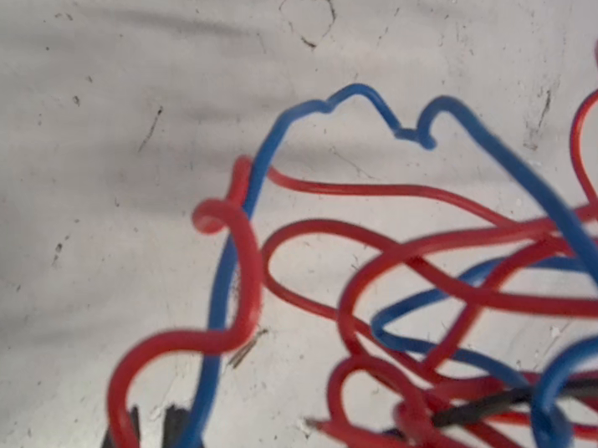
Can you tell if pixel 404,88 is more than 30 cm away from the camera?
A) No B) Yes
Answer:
A)
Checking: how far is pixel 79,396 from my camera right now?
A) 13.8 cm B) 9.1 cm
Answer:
A)
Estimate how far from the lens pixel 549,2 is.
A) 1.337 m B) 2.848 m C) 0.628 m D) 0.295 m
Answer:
D)
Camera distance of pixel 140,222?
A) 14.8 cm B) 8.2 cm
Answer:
A)
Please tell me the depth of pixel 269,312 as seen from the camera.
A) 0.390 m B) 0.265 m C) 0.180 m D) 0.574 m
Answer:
C)
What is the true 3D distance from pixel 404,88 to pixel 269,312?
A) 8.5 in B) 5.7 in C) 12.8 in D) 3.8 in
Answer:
D)
